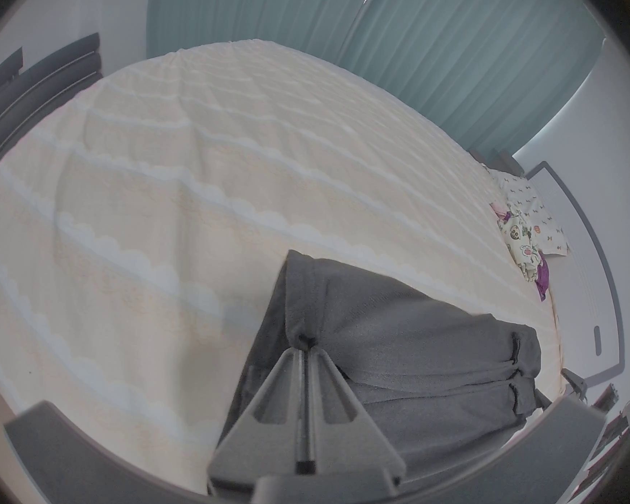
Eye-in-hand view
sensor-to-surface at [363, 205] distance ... 7.7 inches
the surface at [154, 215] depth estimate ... 4.2 inches
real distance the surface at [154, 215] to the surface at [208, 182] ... 2.0 inches
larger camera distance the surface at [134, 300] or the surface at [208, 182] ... The surface at [208, 182]
